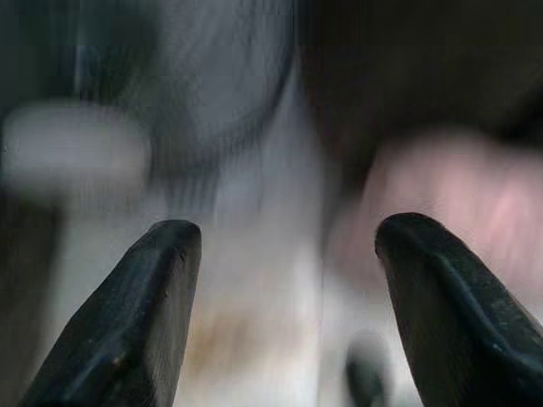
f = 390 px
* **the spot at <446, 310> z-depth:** 0.065 m
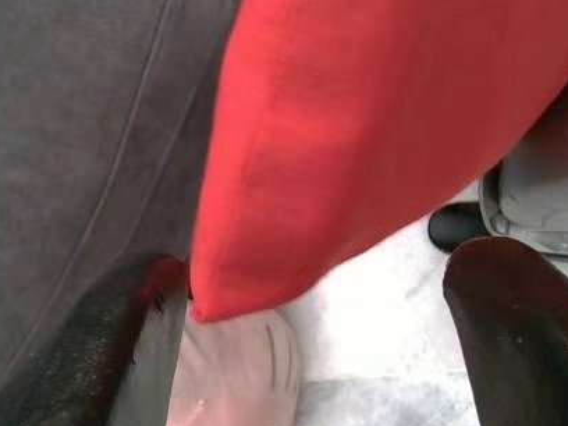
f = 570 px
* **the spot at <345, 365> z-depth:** 0.700 m
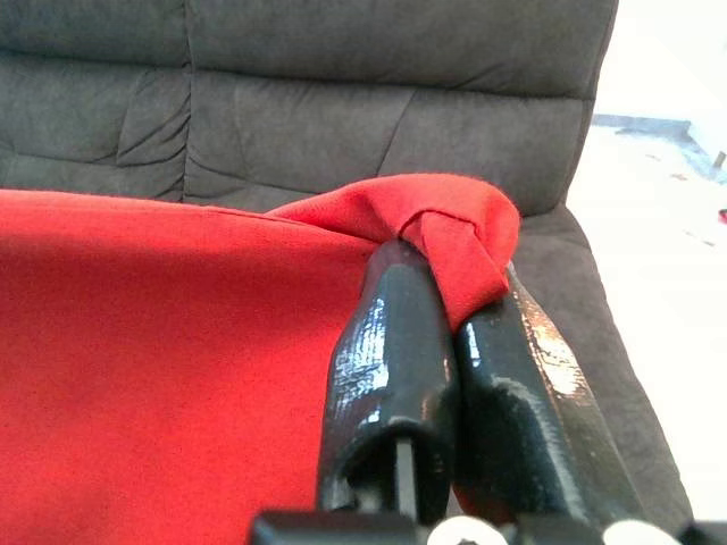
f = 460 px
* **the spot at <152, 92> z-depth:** 0.864 m
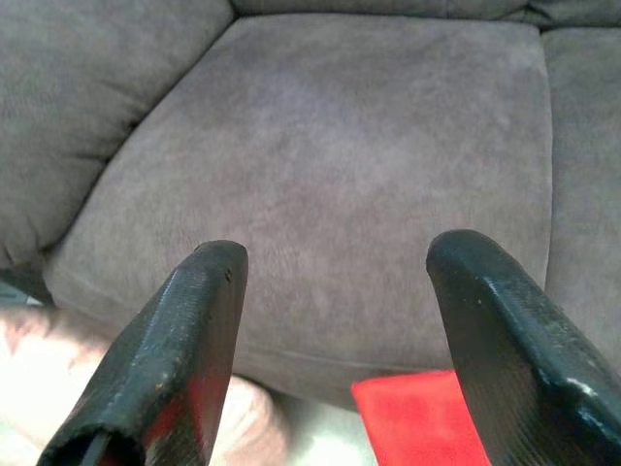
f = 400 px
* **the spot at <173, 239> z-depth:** 0.384 m
